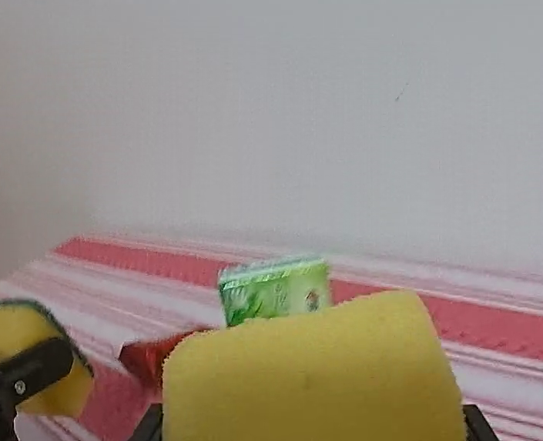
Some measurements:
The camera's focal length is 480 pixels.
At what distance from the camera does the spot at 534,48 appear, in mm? 305
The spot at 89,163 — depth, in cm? 64.2
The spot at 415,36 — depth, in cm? 35.6
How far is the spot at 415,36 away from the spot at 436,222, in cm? 16.7
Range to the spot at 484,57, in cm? 33.1
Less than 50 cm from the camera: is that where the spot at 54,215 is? No.
